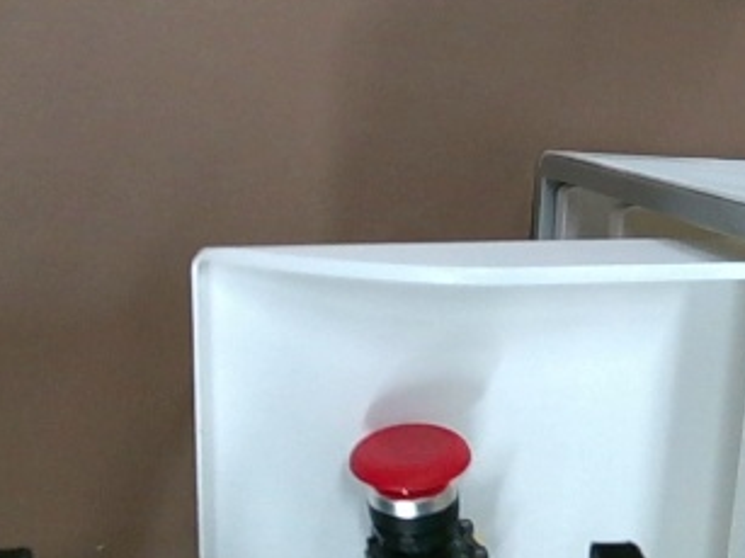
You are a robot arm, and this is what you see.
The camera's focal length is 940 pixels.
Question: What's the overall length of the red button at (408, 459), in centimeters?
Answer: The span of the red button at (408, 459) along its longest direction is 3.6 cm.

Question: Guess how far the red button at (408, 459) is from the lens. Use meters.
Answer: The range from the camera to the red button at (408, 459) is 0.284 m.

